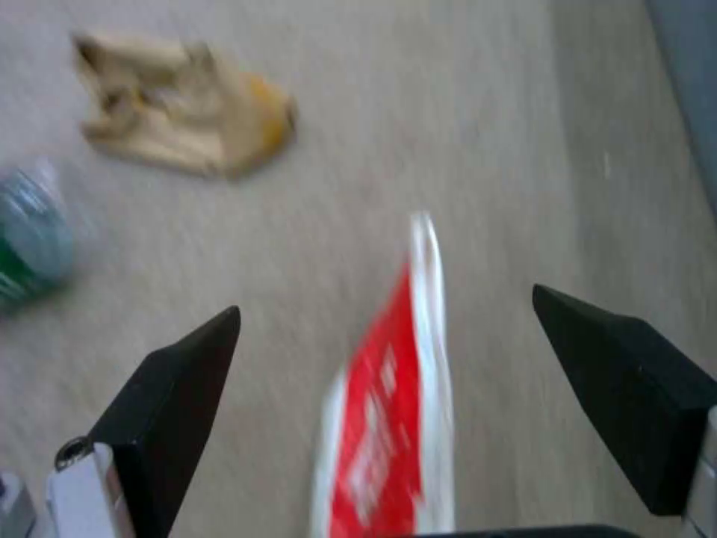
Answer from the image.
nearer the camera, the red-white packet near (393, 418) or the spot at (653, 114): the red-white packet near (393, 418)
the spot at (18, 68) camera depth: 371 mm
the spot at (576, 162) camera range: 346 mm
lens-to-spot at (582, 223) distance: 314 mm
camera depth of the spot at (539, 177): 336 mm
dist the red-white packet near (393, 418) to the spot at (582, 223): 238 mm
